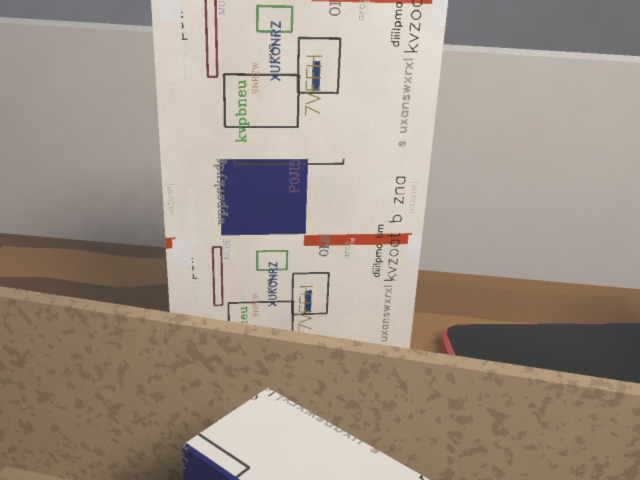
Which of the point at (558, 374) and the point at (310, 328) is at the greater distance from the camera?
point at (310, 328)
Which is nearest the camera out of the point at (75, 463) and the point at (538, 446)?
point at (538, 446)
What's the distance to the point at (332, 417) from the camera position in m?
0.222
